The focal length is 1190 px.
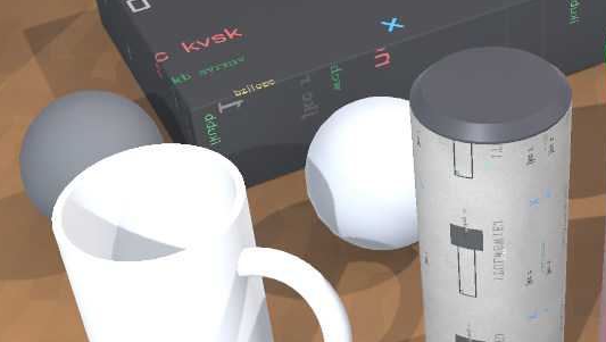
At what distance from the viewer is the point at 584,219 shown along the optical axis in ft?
1.741

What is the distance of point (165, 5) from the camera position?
617mm

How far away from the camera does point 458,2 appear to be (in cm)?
58.6

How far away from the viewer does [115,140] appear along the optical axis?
20.54 inches

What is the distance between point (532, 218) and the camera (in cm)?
39.1

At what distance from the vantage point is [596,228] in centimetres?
52.5

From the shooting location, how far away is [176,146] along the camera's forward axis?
433 millimetres

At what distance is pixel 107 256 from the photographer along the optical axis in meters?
0.447
